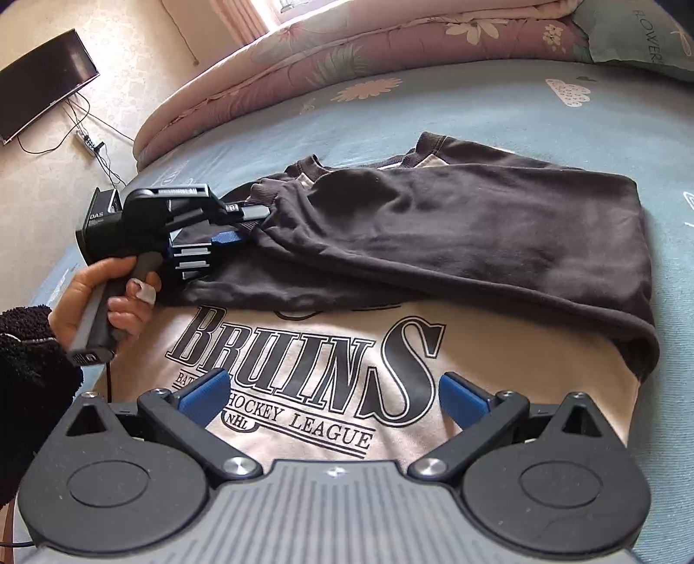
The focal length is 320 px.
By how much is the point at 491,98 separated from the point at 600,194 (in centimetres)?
27.0

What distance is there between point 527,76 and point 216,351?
0.62m

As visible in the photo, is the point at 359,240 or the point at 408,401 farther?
the point at 359,240

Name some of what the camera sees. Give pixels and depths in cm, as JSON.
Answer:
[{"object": "bed", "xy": [477, 104], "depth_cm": 35.7}]

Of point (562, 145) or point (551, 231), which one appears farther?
point (562, 145)

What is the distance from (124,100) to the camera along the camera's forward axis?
1.44 meters

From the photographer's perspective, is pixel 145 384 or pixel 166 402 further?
pixel 145 384

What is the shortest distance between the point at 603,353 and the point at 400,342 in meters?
0.12

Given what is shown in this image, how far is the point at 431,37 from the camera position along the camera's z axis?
1.727 feet

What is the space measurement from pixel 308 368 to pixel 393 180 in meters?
0.18

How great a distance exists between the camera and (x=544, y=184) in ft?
0.70

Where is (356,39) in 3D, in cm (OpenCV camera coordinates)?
(5.0, -62.8, 59.9)

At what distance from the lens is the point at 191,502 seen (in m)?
0.04

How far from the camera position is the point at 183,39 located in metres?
1.71

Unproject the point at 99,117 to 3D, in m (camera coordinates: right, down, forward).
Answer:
(-1.426, -1.087, 1.319)

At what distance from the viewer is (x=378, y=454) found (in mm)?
149

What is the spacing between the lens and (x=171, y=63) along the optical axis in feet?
5.53

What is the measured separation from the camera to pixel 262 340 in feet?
0.76
